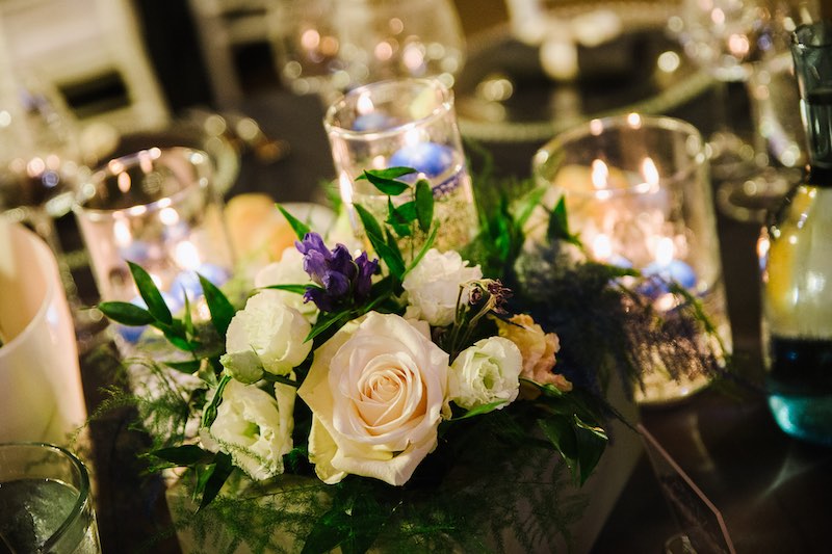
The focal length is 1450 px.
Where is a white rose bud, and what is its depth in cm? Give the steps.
Position in the image: (254, 427)
Edges: (251, 476), (256, 387)
Apparent size = √((256 - 251)² + (476 - 387)²) = 89 px
True size ≈ 4.2 cm
Depth = focal length · true size / apparent size = 1450 · 4.2 / 89 = 68.4 cm
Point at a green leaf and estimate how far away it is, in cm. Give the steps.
Position in the image: (380, 242)
Edges: (356, 204), (400, 274)
Apparent size = √((400 - 356)² + (274 - 204)²) = 83 px
True size ≈ 4.1 cm
Depth = focal length · true size / apparent size = 1450 · 4.1 / 83 = 71.6 cm
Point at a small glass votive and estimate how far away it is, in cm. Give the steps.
Position in the image: (643, 215)
Edges: (601, 120), (707, 381)
Apparent size = √((707 - 601)² + (381 - 120)²) = 282 px
True size ≈ 16.8 cm
Depth = focal length · true size / apparent size = 1450 · 16.8 / 282 = 86.4 cm
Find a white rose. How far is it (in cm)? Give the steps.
Position in the image: (374, 399)
Edges: (339, 480), (399, 316)
Apparent size = √((399 - 339)² + (480 - 316)²) = 175 px
True size ≈ 7.8 cm
Depth = focal length · true size / apparent size = 1450 · 7.8 / 175 = 64.6 cm
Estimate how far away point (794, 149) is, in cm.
108.3
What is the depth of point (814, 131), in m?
0.72
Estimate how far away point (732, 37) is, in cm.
101.8
